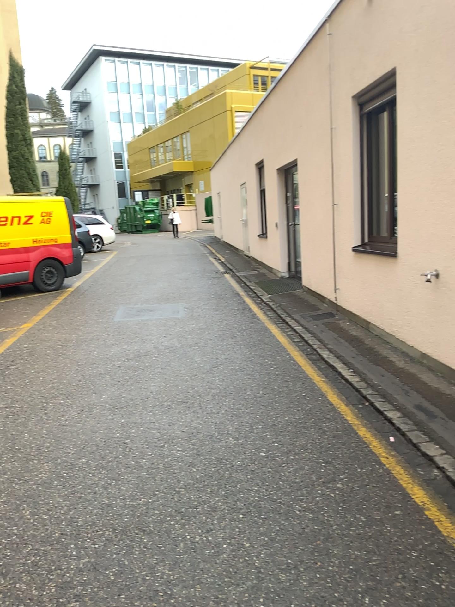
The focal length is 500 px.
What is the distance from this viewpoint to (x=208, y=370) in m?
4.77

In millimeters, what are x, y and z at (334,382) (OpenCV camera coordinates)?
(931, 734, 4355)

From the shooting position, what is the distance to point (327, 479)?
287 cm

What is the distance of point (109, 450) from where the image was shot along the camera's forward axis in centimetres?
329

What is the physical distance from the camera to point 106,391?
4.33 m

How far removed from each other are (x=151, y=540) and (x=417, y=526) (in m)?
1.27

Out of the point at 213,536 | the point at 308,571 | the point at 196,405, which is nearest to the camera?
the point at 308,571

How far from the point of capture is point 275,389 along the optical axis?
4270mm

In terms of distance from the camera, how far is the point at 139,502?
8.83ft

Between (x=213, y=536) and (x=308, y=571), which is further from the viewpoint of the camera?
(x=213, y=536)

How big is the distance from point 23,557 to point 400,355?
367cm

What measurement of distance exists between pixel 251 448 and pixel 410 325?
228cm

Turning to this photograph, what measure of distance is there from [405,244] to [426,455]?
2235 millimetres

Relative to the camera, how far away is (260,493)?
2.75 meters

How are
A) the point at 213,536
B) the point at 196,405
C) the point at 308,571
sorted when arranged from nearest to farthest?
the point at 308,571, the point at 213,536, the point at 196,405

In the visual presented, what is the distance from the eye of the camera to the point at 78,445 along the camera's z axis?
11.0 feet

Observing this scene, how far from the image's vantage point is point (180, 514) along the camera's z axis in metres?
2.58

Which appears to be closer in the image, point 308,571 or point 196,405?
point 308,571

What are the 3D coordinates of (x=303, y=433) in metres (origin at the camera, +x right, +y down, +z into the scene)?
(0.53, 0.94, 3.45)

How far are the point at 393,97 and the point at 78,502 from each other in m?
4.36

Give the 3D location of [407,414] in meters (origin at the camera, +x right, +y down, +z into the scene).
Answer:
(1.30, 0.85, 3.62)

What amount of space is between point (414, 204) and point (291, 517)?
3.04m
